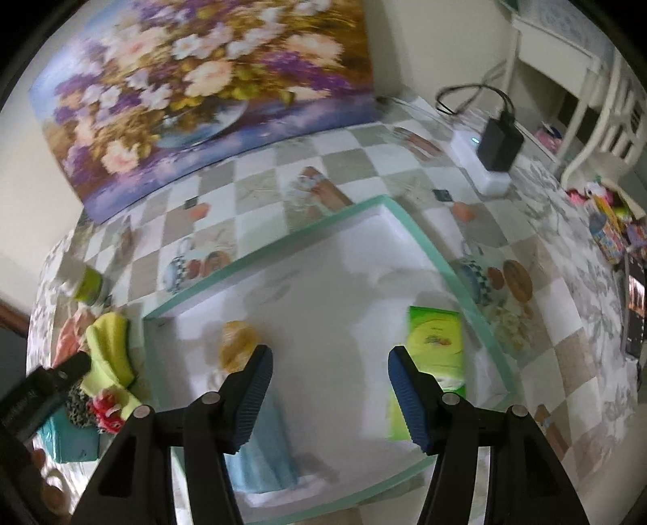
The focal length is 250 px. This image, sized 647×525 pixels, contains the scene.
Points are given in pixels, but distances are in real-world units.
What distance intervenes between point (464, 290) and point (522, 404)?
5.44 inches

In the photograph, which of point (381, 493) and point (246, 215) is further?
point (246, 215)

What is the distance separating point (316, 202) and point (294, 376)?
191 mm

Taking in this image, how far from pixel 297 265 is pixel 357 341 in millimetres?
95

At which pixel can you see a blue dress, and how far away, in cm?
(259, 436), 16.2 cm

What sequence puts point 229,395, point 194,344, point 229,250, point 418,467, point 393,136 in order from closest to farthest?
1. point 229,395
2. point 418,467
3. point 194,344
4. point 229,250
5. point 393,136

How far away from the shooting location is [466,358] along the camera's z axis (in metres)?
0.19

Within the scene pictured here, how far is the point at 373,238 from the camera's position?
0.25 m

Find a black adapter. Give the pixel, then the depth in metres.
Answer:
(491,154), 0.227 metres

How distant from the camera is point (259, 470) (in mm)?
151

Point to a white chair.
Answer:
[599, 101]

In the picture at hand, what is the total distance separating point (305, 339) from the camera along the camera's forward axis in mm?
217

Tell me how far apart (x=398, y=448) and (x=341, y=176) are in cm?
30.3

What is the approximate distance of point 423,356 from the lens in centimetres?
16.5

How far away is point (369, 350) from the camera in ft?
0.68

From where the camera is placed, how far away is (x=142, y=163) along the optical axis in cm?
30.0

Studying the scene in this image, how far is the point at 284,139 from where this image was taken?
348 millimetres

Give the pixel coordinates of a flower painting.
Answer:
[194, 81]

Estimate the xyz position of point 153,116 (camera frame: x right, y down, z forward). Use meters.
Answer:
(-0.272, -0.262, 0.247)

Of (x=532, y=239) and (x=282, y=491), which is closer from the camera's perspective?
(x=282, y=491)

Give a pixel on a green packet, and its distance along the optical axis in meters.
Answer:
(435,347), 0.167 meters

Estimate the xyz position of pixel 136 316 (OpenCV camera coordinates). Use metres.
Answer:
(-0.248, 0.041, 0.250)
